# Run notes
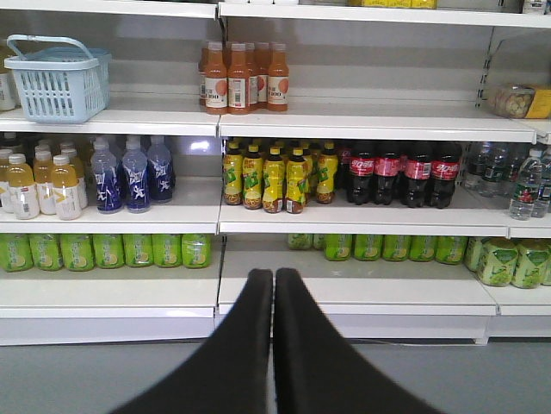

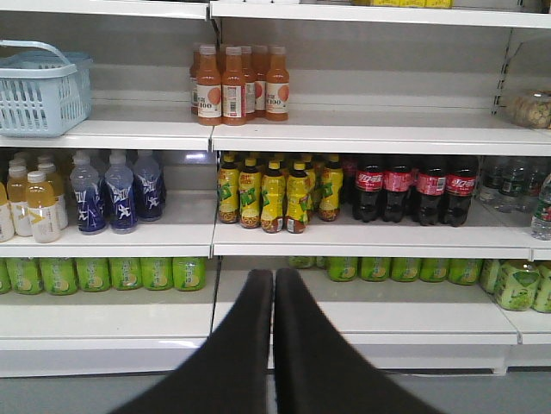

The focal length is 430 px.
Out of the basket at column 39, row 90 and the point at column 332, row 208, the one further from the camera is the point at column 332, row 208.
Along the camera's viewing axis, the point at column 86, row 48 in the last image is 1.3 m out.
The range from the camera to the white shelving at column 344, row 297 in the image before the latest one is 1.4 m.
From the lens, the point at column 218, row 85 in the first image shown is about 1.2 m away.
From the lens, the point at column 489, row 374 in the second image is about 1.3 m away.
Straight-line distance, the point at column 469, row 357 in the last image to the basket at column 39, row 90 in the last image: 1.4 m.
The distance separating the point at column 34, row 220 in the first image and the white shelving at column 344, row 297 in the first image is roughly 1.0 m.
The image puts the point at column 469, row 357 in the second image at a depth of 1.3 m.
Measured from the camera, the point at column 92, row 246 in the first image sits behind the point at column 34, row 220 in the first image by 0.2 m.
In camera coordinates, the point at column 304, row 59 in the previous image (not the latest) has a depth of 1.4 m.
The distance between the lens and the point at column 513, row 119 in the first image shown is 1.3 m.
